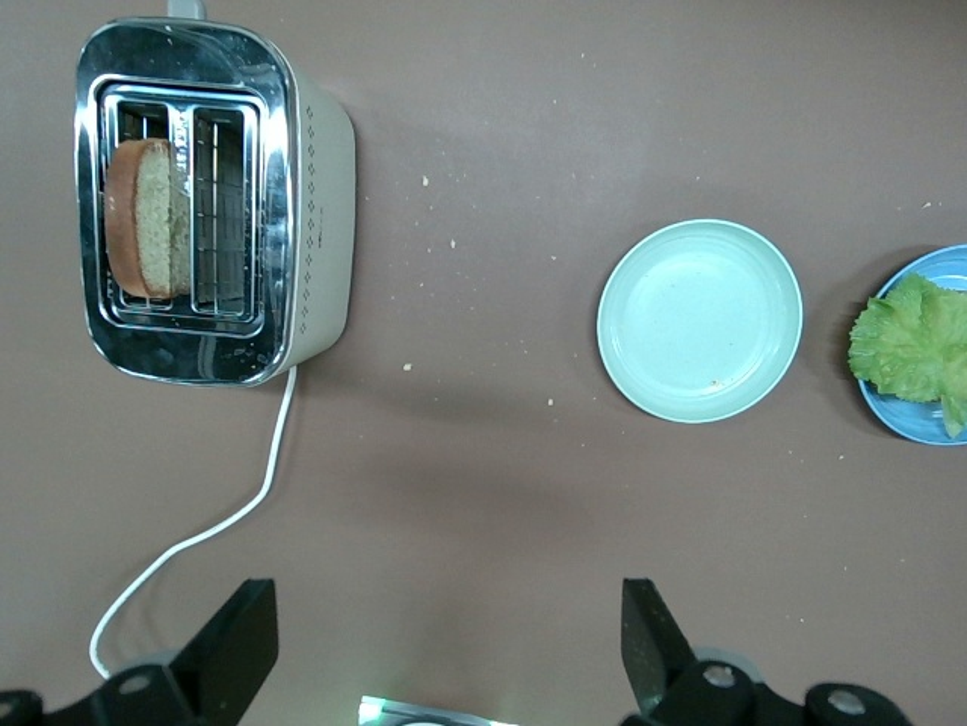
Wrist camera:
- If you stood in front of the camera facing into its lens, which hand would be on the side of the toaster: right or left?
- Right.
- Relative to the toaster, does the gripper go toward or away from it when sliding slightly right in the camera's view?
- Away from.
